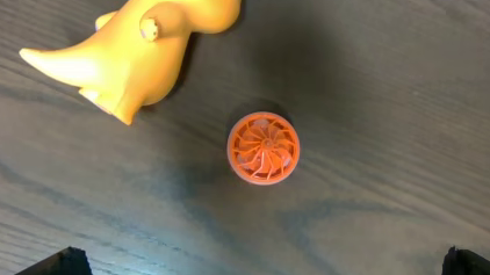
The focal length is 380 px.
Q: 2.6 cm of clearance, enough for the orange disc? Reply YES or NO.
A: NO
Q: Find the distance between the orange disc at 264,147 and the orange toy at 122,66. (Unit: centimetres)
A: 10.5 cm
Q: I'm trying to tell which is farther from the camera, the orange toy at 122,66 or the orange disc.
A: The orange disc
